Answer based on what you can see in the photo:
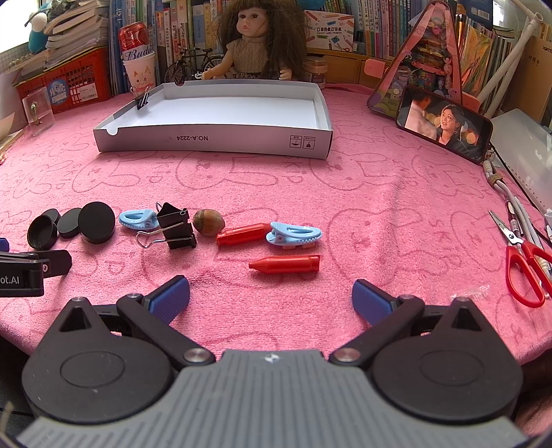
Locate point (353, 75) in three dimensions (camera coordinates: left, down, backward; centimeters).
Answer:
(-19.1, -34.3, -52.3)

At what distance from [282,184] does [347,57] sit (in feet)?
1.516

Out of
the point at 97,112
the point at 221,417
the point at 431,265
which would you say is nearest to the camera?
the point at 221,417

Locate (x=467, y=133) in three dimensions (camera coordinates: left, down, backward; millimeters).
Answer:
(-313, -138, -310)

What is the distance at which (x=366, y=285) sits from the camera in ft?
0.404

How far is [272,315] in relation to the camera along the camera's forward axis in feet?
0.480

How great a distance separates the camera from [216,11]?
45.1 centimetres

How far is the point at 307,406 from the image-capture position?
40 mm

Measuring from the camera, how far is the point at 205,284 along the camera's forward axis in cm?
16.0

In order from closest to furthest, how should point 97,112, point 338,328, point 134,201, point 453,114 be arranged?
point 338,328 < point 134,201 < point 453,114 < point 97,112

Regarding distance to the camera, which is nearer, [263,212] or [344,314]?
[344,314]

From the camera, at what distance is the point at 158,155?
0.276 m

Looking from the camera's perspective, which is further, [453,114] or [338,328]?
[453,114]

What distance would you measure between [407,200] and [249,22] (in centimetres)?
42.8

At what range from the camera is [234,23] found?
409mm

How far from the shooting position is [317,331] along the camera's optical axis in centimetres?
13.9

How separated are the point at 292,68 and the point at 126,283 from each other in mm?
468

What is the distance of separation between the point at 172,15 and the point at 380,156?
0.582m

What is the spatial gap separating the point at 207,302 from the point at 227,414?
0.388 ft

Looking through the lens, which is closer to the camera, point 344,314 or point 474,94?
point 344,314

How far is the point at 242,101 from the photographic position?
16.54 inches

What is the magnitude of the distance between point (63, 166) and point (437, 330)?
0.413 m

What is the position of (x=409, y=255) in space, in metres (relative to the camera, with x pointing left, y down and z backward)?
(-0.107, 0.028, -0.181)
